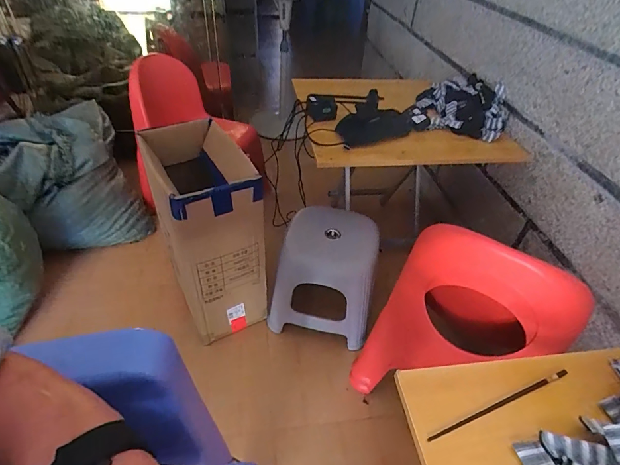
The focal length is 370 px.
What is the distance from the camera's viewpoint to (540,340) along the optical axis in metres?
0.631

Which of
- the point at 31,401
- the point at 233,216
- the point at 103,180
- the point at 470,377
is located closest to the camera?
the point at 31,401

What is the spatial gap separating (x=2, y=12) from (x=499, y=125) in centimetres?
251.0

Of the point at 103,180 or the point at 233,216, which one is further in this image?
the point at 103,180

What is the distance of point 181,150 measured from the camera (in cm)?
109.4

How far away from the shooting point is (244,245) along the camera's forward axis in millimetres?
926

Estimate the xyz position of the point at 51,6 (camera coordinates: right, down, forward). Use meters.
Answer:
(-1.390, -1.219, 1.990)

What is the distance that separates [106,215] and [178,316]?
481mm

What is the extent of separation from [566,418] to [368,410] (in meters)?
0.568

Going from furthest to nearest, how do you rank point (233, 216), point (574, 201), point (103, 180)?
point (103, 180) > point (574, 201) > point (233, 216)

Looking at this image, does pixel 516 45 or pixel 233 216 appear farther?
pixel 516 45

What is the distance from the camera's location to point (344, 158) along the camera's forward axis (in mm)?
1004

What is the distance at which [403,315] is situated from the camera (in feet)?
2.595

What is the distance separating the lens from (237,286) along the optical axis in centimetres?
101.5

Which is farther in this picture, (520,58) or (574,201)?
(520,58)

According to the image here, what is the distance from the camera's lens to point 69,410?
0.267 metres

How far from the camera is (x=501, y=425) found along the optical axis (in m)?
0.468

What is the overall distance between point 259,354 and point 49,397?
867 mm

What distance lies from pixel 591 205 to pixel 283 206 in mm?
1379

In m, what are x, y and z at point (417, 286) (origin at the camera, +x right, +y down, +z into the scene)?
(0.211, 0.106, 0.724)

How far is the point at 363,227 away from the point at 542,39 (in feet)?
2.430

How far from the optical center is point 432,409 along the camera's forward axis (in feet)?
1.552

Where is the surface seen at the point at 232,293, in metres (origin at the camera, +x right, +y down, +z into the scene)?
(-0.214, 0.170, 1.024)
